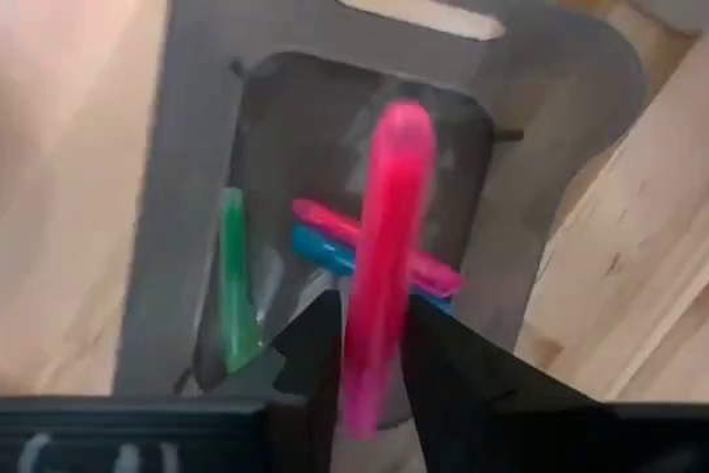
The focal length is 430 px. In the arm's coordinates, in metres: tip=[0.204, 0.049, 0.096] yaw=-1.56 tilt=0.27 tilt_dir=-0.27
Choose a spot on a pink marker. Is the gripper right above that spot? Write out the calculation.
Pink marker: pixel (390, 225)
Spot straight below the gripper: (377, 315)
Gap right in the image ~ -0.001 m
Gap up in the image ~ 0.024 m
Image right, in the arm's axes = (cos(yaw), sin(yaw)) = (cos(-1.56), sin(-1.56)) = (0.011, -1.000)
Image up, in the arm's axes = (-sin(yaw), cos(yaw)) = (1.000, 0.011)
Move = gap right * image right + gap up * image up = -0.001 * (0.011, -1.000) + 0.024 * (1.000, 0.011) = (0.024, 0.001) m
Target = tip + move = (0.204, 0.049) + (0.024, 0.001) = (0.228, 0.050) m
Length of the move = sqrt(0.024**2 + 0.001**2) = 0.024 m
Lined up (within 0.02 m)? 0.024 >= 0.02, so no
